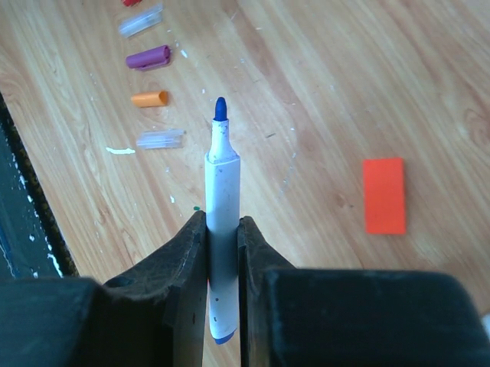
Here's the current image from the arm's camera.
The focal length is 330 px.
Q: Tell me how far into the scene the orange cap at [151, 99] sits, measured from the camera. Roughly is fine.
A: 28 centimeters.
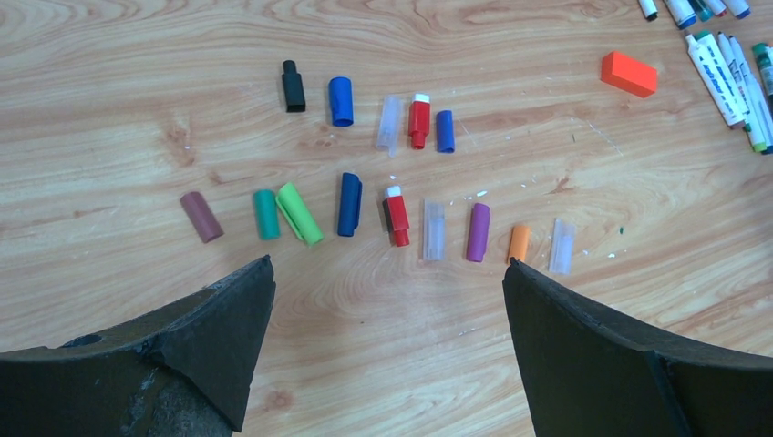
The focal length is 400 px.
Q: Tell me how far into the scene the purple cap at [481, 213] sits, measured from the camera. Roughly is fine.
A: 28 centimeters.
